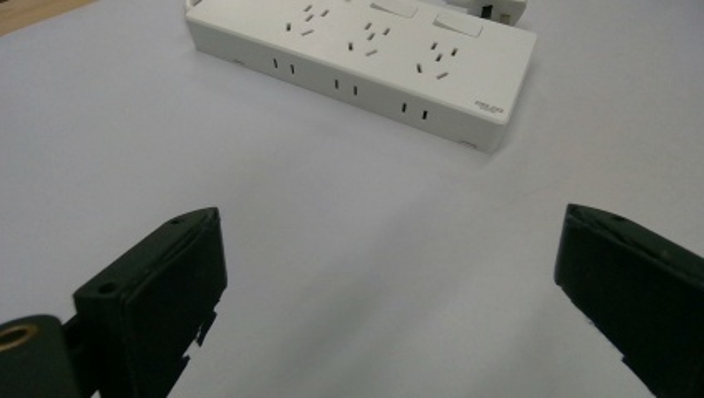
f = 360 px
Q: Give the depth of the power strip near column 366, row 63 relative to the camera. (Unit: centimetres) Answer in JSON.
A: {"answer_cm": 20.8}
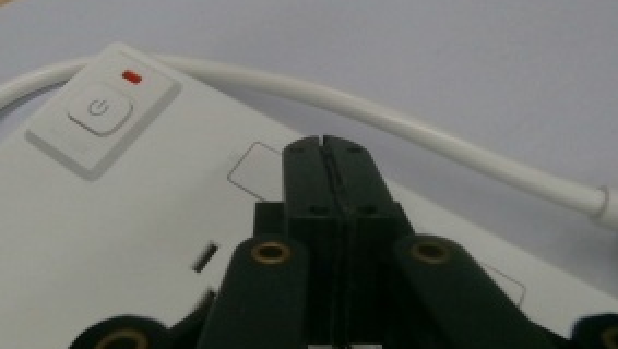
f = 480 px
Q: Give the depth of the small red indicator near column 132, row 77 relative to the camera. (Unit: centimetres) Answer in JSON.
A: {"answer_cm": 13.5}
